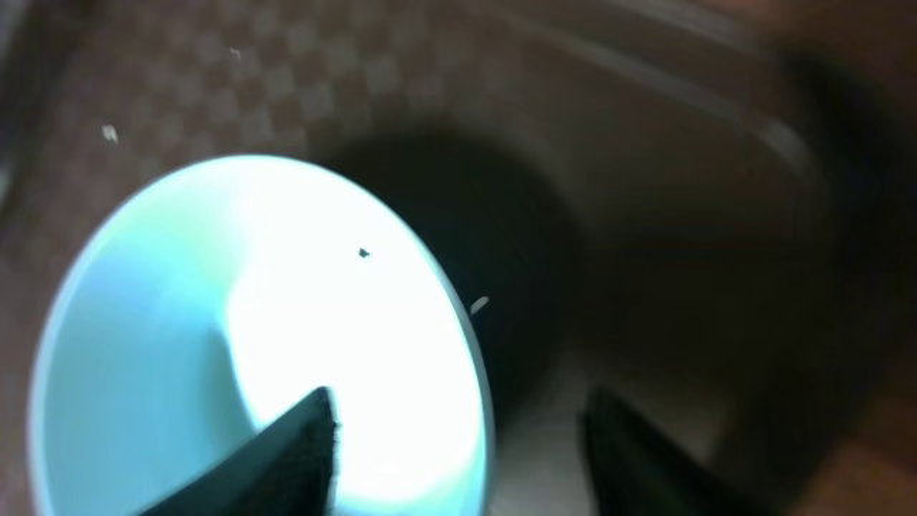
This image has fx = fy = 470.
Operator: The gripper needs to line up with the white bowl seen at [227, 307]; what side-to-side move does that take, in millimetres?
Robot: 71 left
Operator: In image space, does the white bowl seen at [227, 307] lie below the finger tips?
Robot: no
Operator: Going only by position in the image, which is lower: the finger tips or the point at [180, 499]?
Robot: the point at [180, 499]
